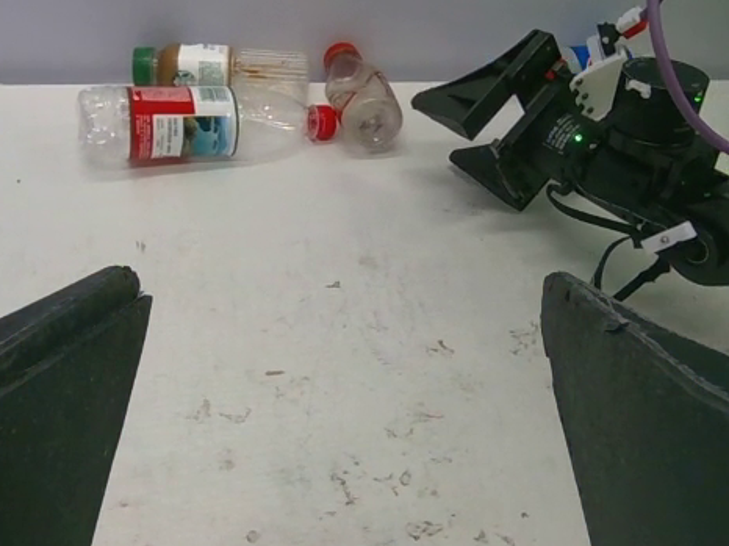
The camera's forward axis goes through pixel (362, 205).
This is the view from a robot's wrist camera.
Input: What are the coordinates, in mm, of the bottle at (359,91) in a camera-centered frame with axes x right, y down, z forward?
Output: (-3, -108, 641)
